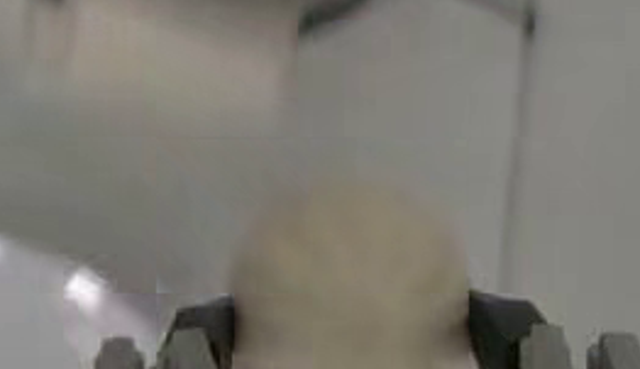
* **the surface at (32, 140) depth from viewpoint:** 0.446 m
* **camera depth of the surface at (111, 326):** 0.438 m
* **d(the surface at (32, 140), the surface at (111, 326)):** 0.111 m
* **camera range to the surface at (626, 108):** 0.531 m
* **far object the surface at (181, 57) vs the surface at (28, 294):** the surface at (28, 294)
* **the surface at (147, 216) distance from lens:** 0.473 m
